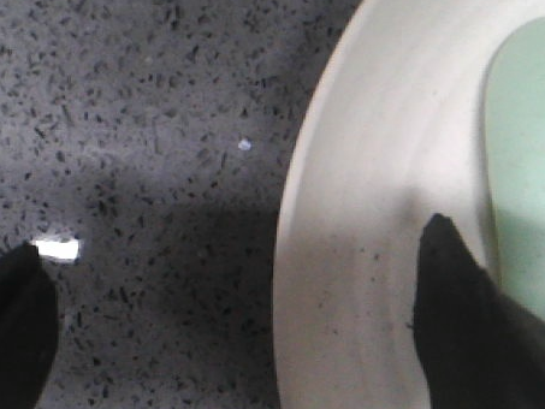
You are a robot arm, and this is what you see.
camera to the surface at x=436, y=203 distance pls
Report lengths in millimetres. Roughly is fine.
150 mm
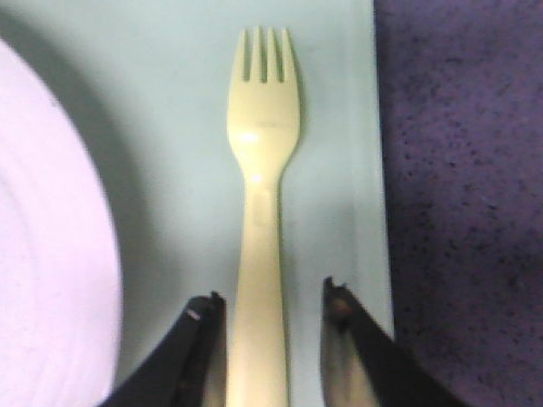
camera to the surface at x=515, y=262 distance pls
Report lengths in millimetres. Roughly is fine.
193 mm
